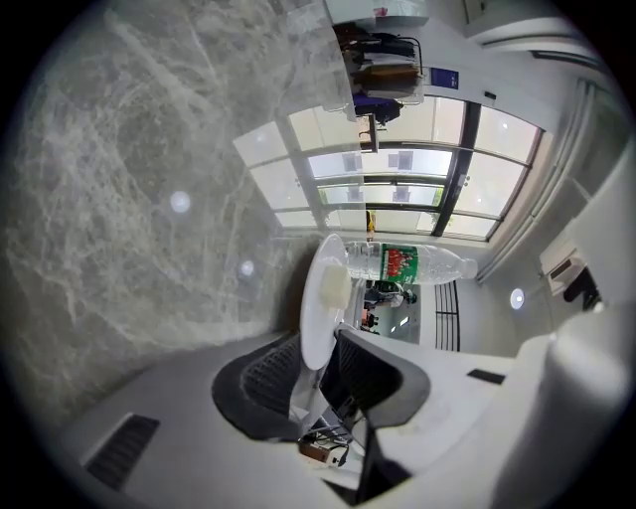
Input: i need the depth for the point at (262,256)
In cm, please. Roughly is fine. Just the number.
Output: 8
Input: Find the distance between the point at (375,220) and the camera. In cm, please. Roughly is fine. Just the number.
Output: 383
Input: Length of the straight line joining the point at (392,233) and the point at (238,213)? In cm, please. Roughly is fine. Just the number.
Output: 433
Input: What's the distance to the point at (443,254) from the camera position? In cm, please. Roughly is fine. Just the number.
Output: 20
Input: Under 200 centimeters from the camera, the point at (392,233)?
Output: no
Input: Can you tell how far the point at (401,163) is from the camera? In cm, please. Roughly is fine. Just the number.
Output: 263
